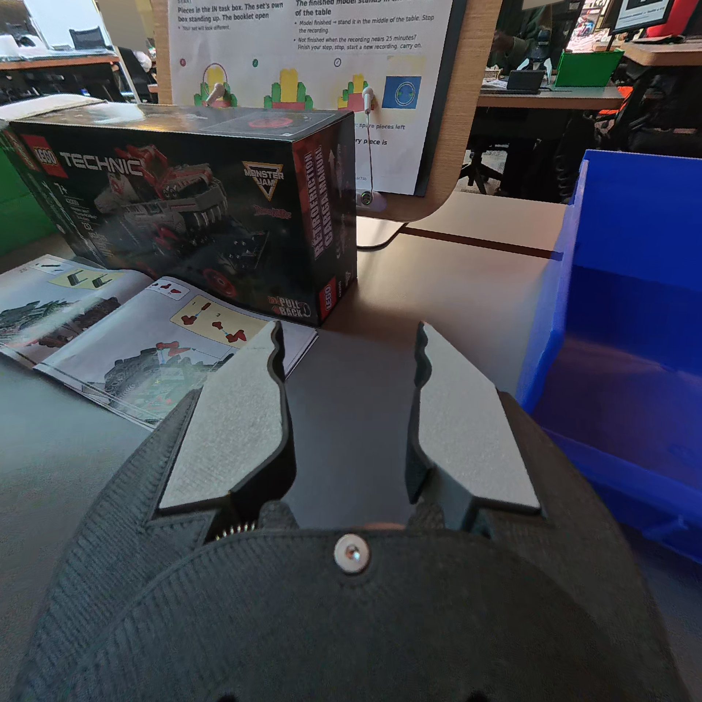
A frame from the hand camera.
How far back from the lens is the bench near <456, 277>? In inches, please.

12

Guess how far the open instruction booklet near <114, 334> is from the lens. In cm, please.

25

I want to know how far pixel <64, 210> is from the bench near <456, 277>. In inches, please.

16

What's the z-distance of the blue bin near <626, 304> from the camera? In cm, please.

27

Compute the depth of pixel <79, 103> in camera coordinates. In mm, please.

278

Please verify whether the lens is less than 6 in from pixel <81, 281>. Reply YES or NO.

NO

